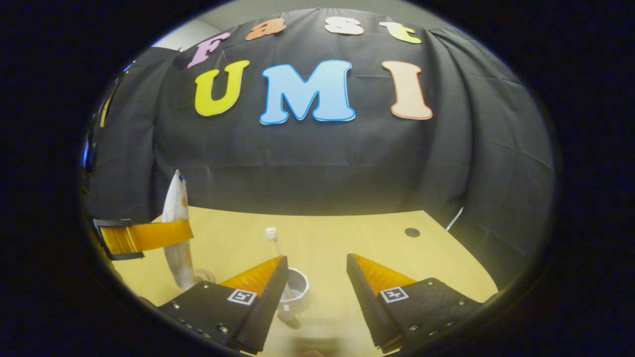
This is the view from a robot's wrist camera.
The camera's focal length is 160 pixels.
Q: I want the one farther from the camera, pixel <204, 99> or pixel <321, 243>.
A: In this photo, of pixel <204, 99> and pixel <321, 243>, the more distant one is pixel <204, 99>.
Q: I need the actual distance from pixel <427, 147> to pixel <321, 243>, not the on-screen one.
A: As the crow flies, pixel <427, 147> to pixel <321, 243> is 577 mm.
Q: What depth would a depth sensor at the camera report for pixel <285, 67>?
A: From the lens, pixel <285, 67> is about 488 mm away.
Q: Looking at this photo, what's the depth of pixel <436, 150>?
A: The distance between the lens and pixel <436, 150> is 524 mm.
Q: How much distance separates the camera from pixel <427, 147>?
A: Pixel <427, 147> appears at a camera distance of 526 mm.
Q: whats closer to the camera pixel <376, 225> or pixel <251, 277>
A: In the comparison between pixel <376, 225> and pixel <251, 277>, the closer to the camera is pixel <251, 277>.
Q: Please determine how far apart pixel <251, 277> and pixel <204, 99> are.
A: Measured in 3D, the distance from pixel <251, 277> to pixel <204, 99> is 843 mm.
